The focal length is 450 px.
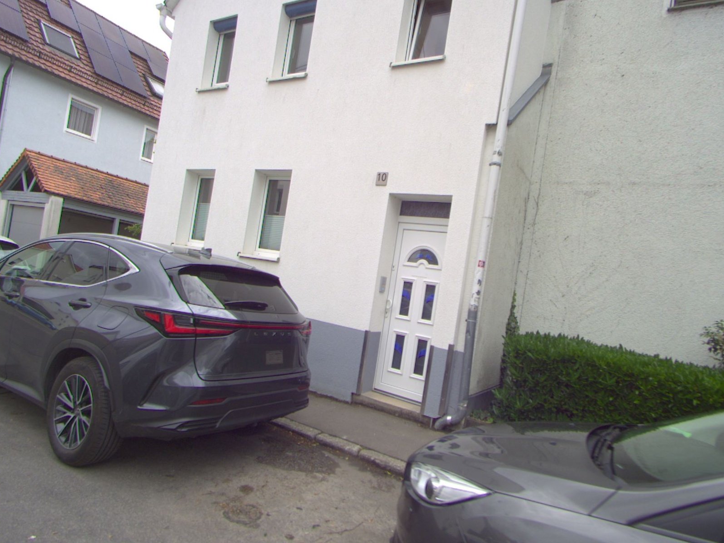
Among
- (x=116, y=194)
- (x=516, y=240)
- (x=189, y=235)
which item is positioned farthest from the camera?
(x=116, y=194)

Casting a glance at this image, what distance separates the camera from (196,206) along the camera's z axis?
789cm

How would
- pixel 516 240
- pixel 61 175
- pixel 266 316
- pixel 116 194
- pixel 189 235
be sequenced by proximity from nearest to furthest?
pixel 266 316 → pixel 516 240 → pixel 189 235 → pixel 61 175 → pixel 116 194

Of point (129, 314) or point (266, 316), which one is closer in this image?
point (129, 314)

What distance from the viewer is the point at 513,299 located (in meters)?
5.71

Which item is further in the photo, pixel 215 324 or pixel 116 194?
pixel 116 194

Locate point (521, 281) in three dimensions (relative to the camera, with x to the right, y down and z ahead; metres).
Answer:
(2.12, 0.12, 5.79)

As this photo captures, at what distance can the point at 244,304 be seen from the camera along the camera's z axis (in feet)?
11.3

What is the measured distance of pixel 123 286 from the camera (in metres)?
3.42

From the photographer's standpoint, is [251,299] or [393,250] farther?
[393,250]

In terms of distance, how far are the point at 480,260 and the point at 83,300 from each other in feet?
11.7

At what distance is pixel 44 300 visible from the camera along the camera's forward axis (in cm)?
372

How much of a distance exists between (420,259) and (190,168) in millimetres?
4431

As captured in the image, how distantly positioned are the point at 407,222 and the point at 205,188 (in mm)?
4221

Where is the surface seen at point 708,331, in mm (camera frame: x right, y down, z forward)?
(3755, 626, 4614)

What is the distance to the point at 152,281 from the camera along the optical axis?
3355mm

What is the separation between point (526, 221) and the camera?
5754 mm

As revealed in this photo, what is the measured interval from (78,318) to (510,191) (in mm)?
4351

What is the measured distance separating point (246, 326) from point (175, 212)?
17.1ft

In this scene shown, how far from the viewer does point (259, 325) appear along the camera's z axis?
3.47 m

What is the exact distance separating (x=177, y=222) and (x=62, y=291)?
413cm

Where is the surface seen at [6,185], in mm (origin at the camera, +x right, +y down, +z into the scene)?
(-11035, -2564, 14626)

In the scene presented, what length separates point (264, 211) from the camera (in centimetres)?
698
